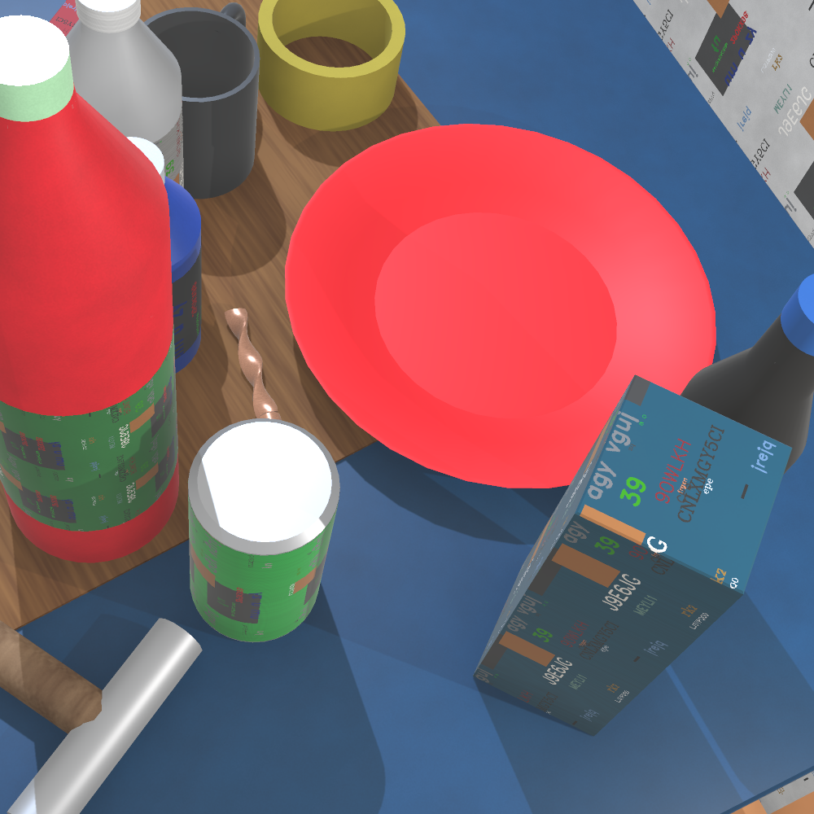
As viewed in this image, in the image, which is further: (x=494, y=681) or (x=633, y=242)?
(x=633, y=242)

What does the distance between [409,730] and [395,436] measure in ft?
0.507

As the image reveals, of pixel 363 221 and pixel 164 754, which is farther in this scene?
pixel 363 221

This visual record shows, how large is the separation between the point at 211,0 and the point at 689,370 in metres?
0.411

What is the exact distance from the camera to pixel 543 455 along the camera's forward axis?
0.681 metres

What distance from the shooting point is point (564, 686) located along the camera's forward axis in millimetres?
589

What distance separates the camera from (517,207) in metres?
0.778

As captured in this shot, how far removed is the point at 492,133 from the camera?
0.782 metres

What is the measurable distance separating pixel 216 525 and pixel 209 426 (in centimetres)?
16.4

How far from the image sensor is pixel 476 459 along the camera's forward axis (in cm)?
67.0

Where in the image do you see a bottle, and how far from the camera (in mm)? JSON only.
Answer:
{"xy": [80, 314], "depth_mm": 438}

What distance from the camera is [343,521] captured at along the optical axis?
2.174 ft

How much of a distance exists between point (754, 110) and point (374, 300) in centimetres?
48.8

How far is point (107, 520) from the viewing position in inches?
23.19

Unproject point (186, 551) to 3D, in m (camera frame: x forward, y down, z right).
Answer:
(0.641, 0.075, -0.115)

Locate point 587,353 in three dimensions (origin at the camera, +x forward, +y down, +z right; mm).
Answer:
(732, -32, 107)

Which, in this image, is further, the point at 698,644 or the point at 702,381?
the point at 698,644

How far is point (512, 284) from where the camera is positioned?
29.52 inches
